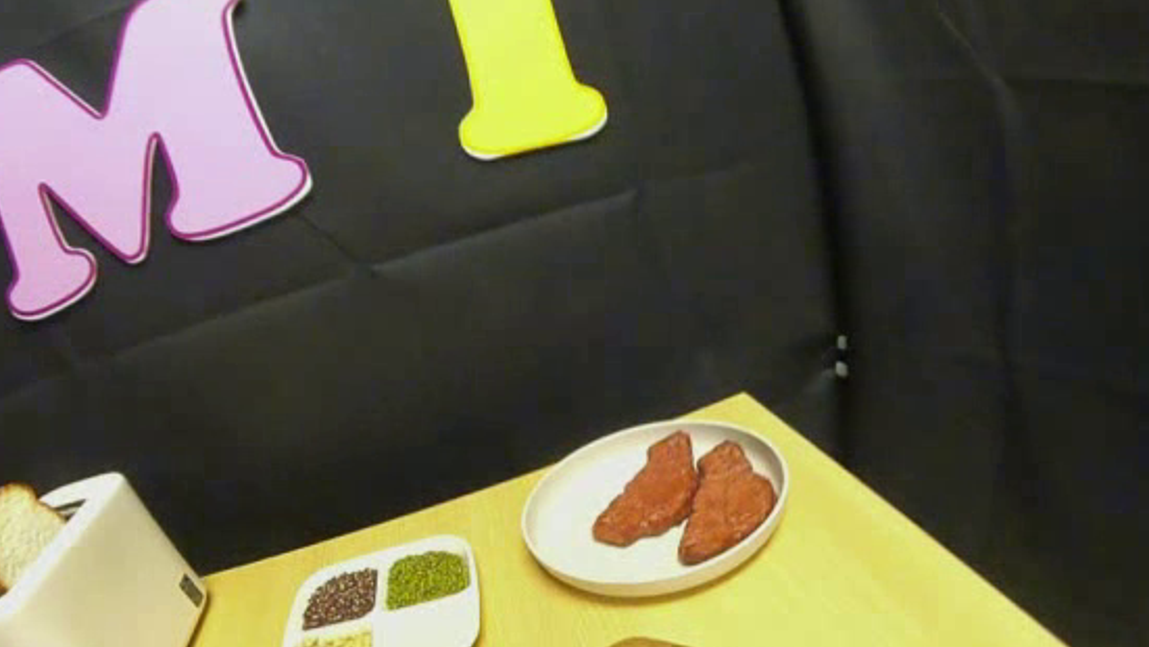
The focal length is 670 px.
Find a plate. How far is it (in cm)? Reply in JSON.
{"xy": [616, 574], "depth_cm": 43.4}
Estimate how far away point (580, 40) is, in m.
0.64
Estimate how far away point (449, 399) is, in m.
0.71
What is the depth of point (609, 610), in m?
0.41
